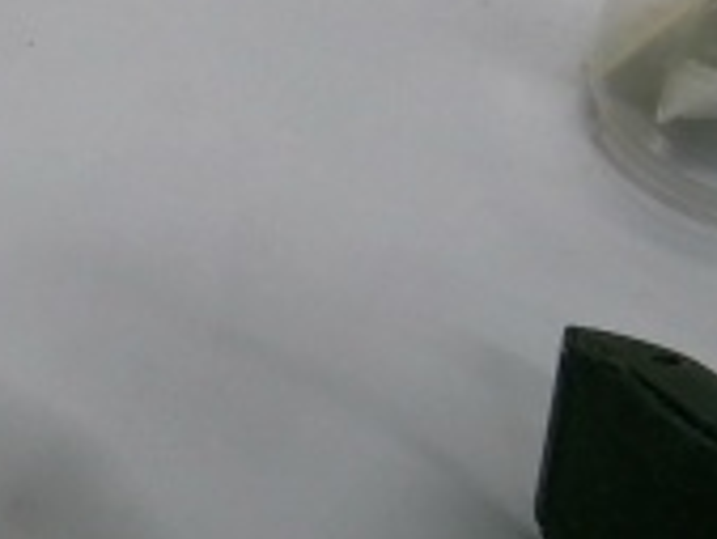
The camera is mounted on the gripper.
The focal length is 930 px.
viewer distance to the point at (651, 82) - 14.7 cm
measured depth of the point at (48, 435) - 11.1 cm
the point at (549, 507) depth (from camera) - 10.7 cm
